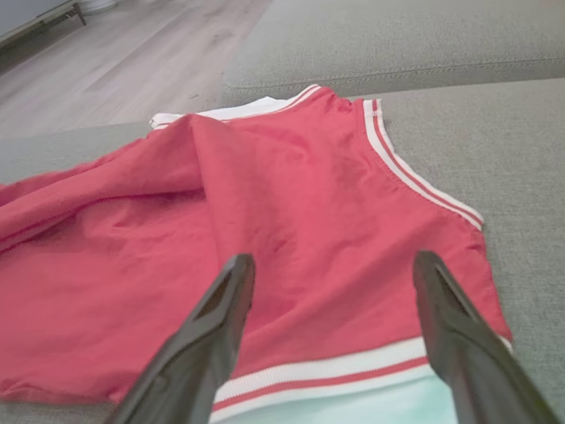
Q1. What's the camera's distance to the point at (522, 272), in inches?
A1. Roughly 7.1 in

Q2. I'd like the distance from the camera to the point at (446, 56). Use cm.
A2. Roughly 49.1 cm

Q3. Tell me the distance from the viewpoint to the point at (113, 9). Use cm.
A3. Roughly 311.2 cm

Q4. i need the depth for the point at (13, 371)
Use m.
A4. Roughly 0.201 m

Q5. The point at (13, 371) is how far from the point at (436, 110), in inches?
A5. Roughly 13.0 in

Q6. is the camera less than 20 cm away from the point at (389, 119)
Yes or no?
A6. No

